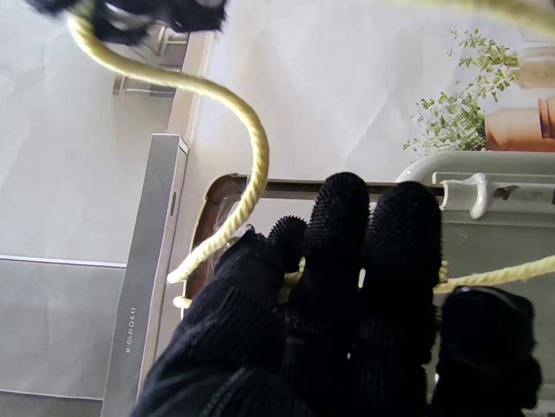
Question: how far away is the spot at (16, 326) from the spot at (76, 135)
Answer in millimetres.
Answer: 286 mm

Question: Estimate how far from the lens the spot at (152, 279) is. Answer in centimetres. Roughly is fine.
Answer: 42 cm

